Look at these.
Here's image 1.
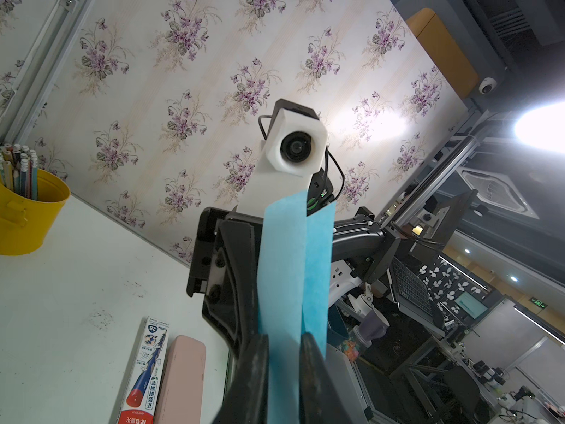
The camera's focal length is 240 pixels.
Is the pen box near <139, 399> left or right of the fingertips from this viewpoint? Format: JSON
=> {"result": "left"}
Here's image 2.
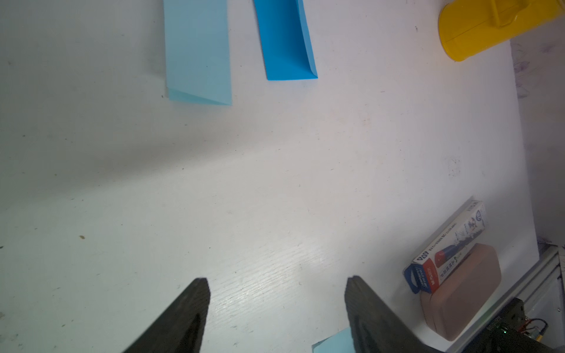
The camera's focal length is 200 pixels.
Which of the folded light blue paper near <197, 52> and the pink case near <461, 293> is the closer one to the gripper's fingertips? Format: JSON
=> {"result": "folded light blue paper"}
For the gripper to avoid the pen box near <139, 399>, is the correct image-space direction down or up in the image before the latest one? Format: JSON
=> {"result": "up"}
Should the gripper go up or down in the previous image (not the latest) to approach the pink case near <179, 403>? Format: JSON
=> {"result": "down"}
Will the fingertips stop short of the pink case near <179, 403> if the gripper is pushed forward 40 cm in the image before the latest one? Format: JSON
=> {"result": false}
